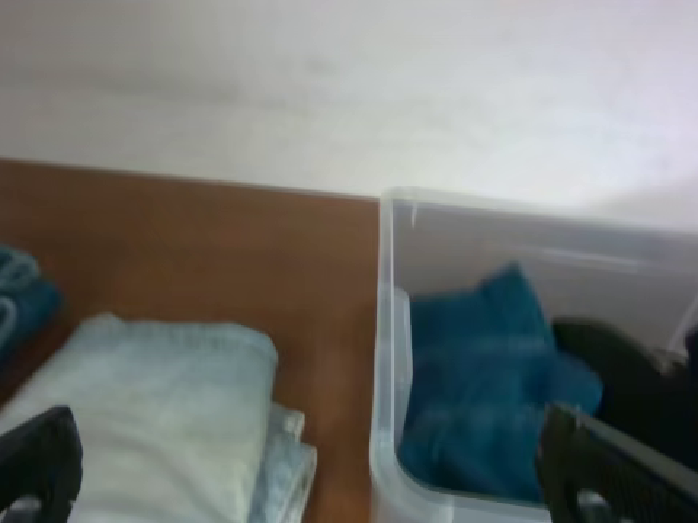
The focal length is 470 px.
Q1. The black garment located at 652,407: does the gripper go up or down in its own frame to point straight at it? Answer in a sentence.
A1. Go down.

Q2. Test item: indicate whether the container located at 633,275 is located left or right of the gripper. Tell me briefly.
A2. Looks like right.

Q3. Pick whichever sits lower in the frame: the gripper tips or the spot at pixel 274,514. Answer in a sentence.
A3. In the frame, the spot at pixel 274,514 appears lower than the gripper tips.

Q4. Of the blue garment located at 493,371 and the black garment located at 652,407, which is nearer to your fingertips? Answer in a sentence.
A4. The blue garment is the nearer one.

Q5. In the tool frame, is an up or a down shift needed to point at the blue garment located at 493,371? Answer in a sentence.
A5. It's down in the gripper's frame.

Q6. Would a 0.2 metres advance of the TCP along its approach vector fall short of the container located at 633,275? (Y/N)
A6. Y

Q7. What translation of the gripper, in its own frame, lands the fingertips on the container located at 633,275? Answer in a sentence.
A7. Shift 0.280 metres right, 0.117 metres down and 0.293 metres forward.

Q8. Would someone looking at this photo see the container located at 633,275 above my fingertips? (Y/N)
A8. Y.

